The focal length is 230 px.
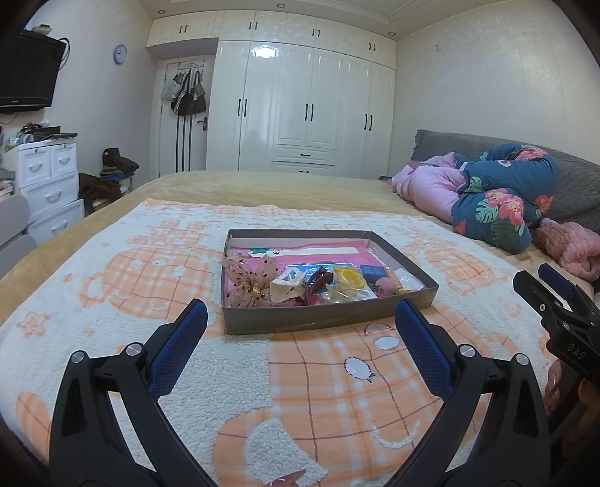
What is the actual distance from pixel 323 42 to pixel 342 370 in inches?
128.49

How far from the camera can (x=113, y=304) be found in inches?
8.90

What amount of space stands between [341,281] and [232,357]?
0.17 meters

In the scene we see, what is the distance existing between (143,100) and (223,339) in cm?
336.7

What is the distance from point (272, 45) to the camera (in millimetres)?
2062

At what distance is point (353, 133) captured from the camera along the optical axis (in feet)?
8.82

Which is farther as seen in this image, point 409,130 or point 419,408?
point 409,130

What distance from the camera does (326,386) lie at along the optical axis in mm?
178

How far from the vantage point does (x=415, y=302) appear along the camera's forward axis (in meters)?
0.29

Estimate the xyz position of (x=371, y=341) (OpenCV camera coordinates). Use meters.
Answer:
(0.084, 0.120, 0.243)

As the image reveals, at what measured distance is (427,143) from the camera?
1.89 m

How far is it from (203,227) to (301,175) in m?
1.25

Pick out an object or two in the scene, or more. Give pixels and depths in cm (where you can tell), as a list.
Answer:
- blue block (371, 272): 34.9 cm
- orange-and-white fleece blanket (113, 337): 17.6 cm
- orange ribbed clip (394, 279): 33.7 cm
- shallow grey-brown tray (326, 318): 25.5 cm
- folded floral quilt (503, 195)
- sheer pink fabric flower (249, 281): 29.2 cm

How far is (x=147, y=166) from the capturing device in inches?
105.84

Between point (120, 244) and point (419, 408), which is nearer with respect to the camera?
point (419, 408)

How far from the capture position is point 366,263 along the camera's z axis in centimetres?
43.0

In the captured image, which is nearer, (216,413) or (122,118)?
(216,413)

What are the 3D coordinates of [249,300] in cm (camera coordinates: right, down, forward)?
(-6.0, 7.3, 26.4)
